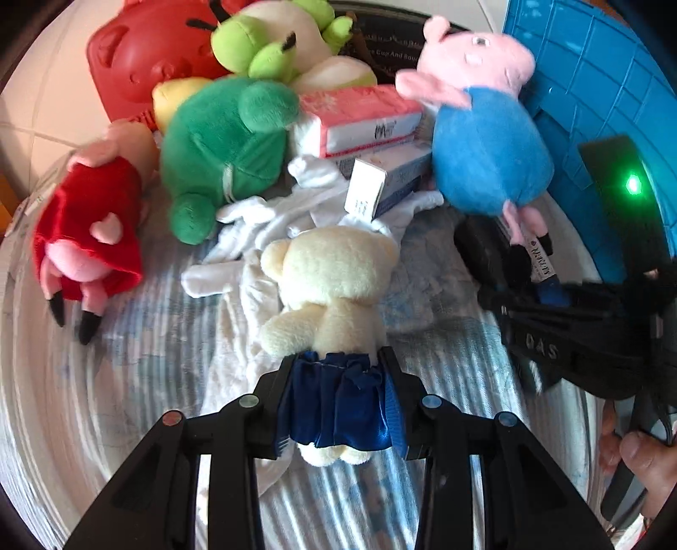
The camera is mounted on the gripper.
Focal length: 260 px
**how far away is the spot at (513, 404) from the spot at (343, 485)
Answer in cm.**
12.4cm

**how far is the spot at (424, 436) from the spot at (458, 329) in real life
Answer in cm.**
11.5cm

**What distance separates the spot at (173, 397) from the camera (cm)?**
12.7cm

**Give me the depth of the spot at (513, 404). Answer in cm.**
13.6cm

